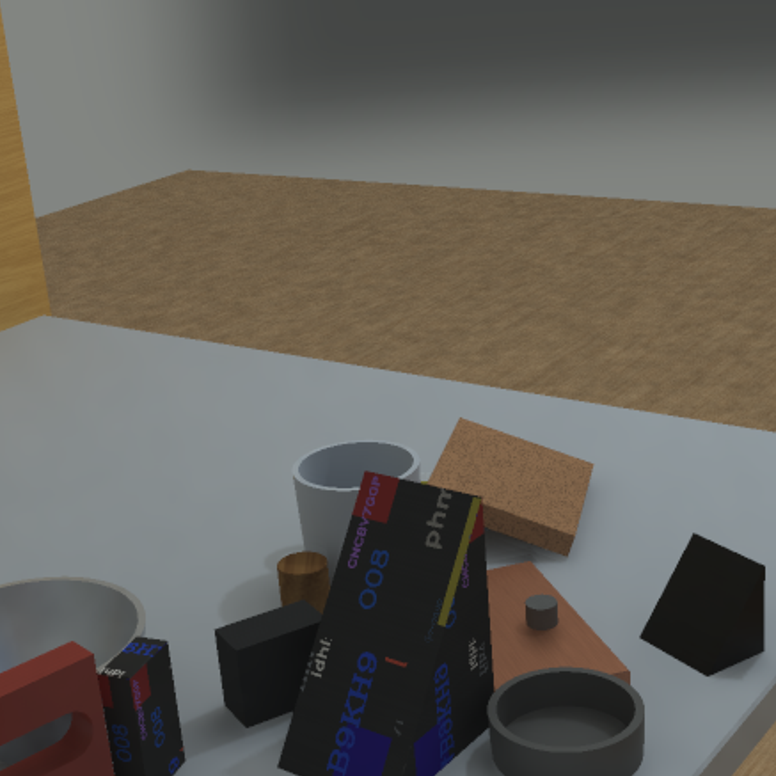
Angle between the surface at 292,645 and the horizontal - 90 deg
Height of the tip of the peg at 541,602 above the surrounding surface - 1.5 cm
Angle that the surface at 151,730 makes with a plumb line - 0 deg
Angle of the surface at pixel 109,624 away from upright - 26 deg
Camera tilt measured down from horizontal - 20 deg
